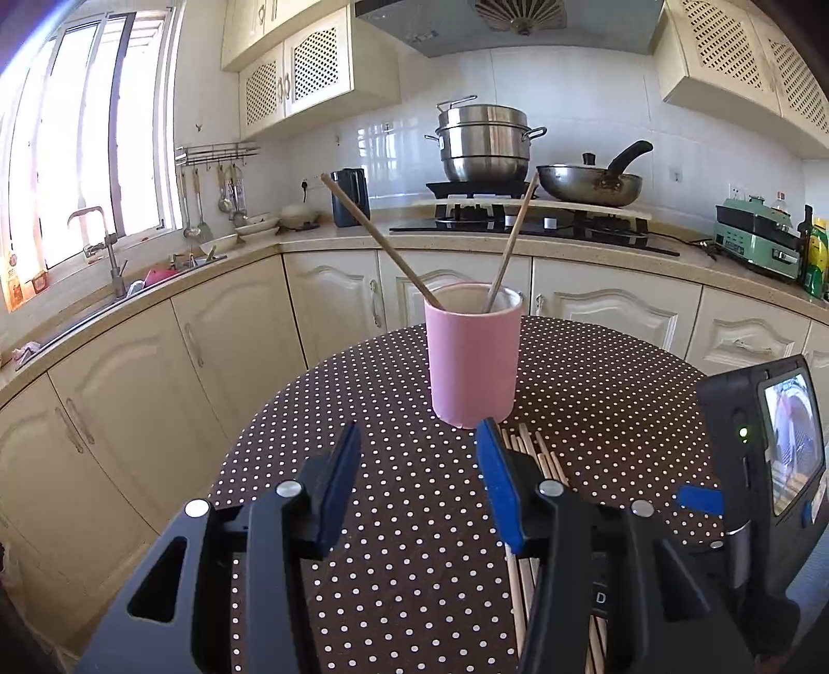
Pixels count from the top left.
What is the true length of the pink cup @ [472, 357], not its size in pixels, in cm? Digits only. 13.4
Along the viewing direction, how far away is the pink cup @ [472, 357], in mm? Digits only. 245
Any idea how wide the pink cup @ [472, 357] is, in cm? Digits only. 7.6
